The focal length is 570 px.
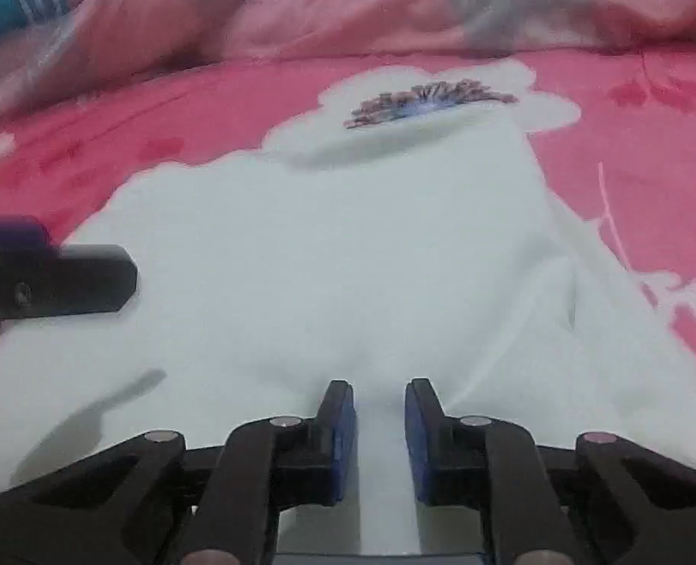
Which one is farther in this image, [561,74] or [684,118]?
[561,74]

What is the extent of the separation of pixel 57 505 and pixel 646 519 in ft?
0.27

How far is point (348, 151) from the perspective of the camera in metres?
0.27

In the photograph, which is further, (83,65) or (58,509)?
(83,65)

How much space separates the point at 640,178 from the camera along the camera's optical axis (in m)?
0.28

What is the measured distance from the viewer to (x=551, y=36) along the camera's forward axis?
497mm

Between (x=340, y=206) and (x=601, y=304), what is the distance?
4.62 inches

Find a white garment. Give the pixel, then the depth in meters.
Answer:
(329, 254), 0.210 meters

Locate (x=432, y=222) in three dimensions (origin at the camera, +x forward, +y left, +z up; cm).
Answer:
(21.3, -3.2, 2.3)

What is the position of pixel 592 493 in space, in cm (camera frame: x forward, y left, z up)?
(7.4, -3.6, -3.2)

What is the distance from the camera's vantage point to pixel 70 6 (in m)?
0.65

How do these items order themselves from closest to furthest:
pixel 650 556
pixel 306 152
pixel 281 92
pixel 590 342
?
1. pixel 650 556
2. pixel 590 342
3. pixel 306 152
4. pixel 281 92

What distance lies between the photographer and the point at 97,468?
0.08 meters

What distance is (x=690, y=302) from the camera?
189mm

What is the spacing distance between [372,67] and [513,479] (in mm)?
540

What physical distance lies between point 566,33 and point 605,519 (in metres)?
0.54

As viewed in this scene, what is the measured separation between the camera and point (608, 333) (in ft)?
0.49

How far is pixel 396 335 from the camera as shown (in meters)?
0.17
